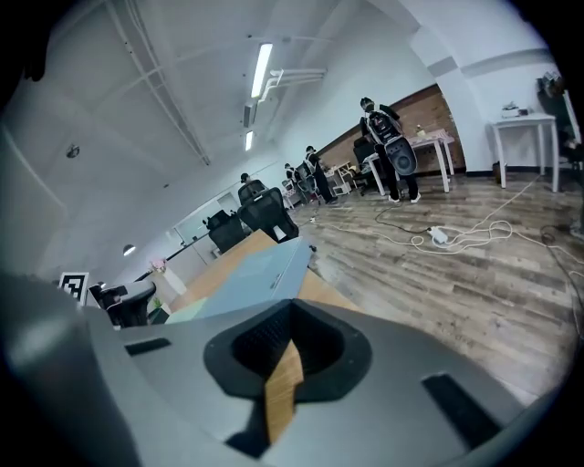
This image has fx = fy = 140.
**Question:** Determine whether the point at (231, 249) is positioned at a distance of less than 2 feet from the camera.
**Answer:** nope

**Question:** For this image, determine the depth of the point at (364, 254).
**Answer:** It's about 4.2 feet away.

**Question:** Is the point at (311, 164) nearer to the camera than the point at (285, 278), or the other way round?
**Answer:** It looks like the point at (285, 278) is nearer.

**Question:** Find the distance between the point at (320, 247) and the camera.
**Answer:** 6.2 feet, roughly.

**Question:** From where the camera is, is the point at (232, 129) the more distant one compared to the point at (351, 200)?
**Answer:** yep

